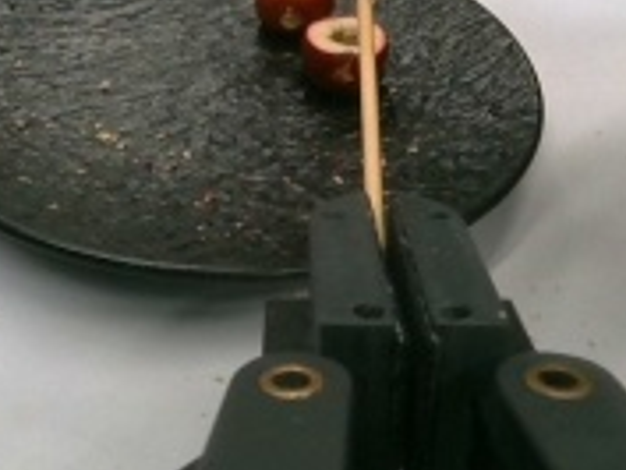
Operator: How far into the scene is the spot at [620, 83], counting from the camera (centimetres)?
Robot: Around 31.1 centimeters.
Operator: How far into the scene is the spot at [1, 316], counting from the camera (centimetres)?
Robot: Around 19.3 centimeters.
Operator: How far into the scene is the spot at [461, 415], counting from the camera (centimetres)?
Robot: Around 8.0 centimeters.
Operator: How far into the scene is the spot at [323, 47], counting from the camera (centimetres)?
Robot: Around 25.5 centimeters.
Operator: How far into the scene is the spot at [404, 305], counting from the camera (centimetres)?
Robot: Around 9.0 centimeters.
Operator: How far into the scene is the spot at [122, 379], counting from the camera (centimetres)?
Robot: Around 18.3 centimeters.
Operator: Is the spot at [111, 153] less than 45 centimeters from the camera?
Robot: Yes.
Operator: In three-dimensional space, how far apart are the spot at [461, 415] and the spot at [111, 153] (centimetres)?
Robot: Around 17.1 centimeters.
